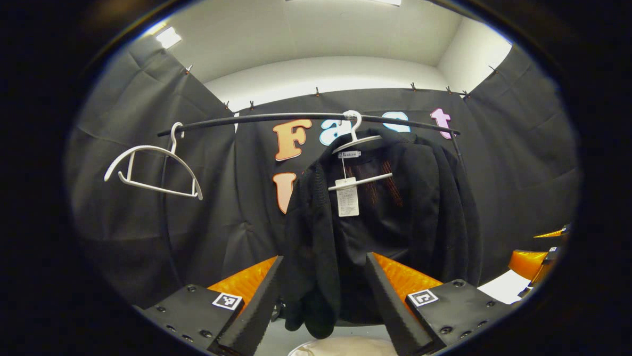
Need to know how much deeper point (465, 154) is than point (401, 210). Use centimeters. 44.7 cm
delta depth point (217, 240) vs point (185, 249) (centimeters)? 23.0 cm
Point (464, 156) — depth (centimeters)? 72.9 cm
